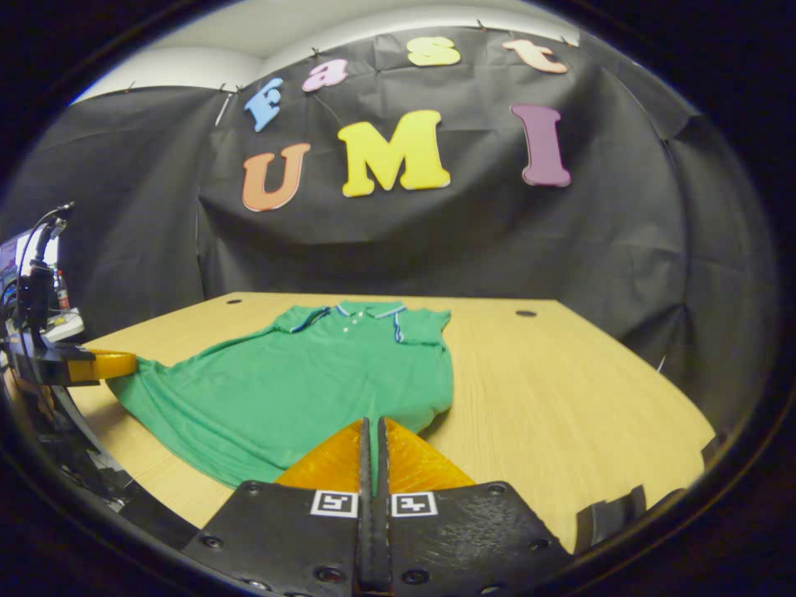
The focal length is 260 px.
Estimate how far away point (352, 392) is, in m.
0.317
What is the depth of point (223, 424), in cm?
23.5
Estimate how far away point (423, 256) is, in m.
0.769
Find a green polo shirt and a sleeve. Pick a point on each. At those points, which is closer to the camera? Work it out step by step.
Green polo shirt: at (347, 361), depth: about 39.7 cm
Sleeve: at (420, 324), depth: about 51.8 cm
Depths: 39.7 < 51.8
Answer: green polo shirt
